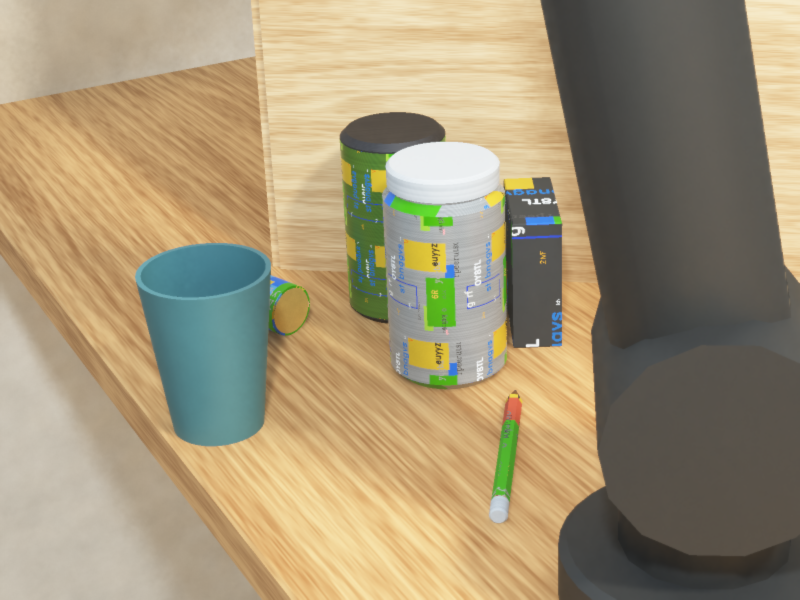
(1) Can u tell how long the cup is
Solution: 11.4 cm
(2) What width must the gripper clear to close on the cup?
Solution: 6.3 cm
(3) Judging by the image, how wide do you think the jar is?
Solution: 6.8 cm
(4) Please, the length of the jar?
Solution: 14.3 cm
